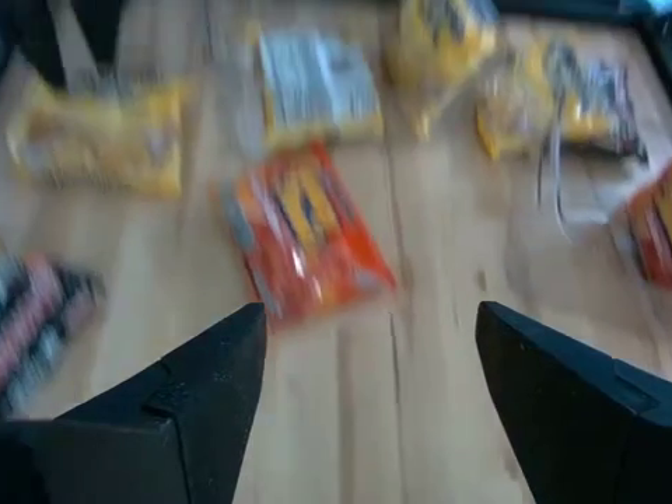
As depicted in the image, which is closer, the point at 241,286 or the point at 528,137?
the point at 241,286

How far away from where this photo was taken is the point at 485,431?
34.0 cm

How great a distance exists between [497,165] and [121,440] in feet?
1.521

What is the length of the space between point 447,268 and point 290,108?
20.7cm

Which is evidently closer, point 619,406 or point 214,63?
point 619,406

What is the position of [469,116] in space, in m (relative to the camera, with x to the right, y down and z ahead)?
(0.143, -0.144, 0.488)

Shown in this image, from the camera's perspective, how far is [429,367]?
14.08 inches

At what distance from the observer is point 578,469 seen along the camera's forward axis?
0.070 metres

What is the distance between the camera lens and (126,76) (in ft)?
1.503

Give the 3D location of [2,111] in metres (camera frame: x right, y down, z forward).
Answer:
(-0.308, -0.130, 0.420)

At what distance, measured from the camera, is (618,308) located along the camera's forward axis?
0.400 meters

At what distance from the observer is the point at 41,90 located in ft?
1.428

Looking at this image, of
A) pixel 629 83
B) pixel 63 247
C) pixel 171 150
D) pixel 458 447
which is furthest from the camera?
pixel 629 83

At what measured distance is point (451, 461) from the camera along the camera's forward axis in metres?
0.328

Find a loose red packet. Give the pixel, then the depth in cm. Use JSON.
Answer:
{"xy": [308, 230], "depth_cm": 35.9}

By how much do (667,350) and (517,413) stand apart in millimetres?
392

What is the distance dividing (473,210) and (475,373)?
0.504 feet

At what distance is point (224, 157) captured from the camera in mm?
425
